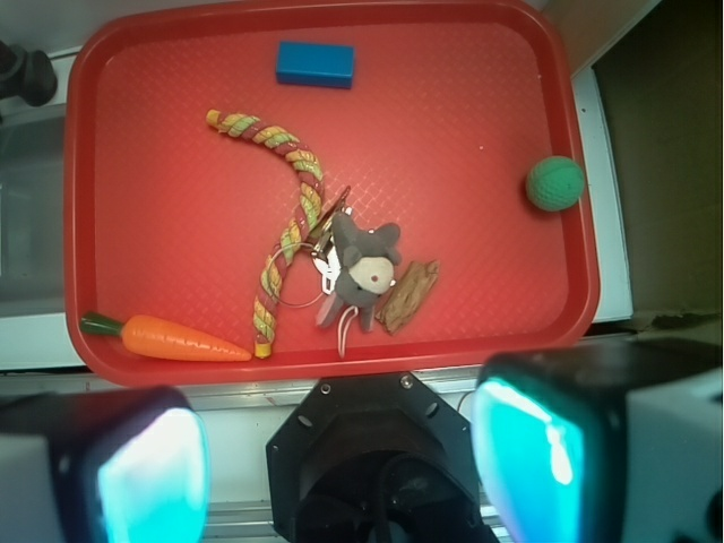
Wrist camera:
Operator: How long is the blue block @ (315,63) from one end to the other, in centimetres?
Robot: It measures roughly 6.4 cm.
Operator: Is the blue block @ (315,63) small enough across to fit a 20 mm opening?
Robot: nope
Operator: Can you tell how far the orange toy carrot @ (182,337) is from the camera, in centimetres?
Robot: About 28.2 cm.
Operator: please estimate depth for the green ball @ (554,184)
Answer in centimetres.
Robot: About 28.3 cm.
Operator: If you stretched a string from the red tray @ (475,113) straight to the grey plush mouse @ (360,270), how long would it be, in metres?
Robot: The distance is about 0.173 m.
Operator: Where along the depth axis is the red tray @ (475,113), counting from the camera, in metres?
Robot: I'd estimate 0.313 m.
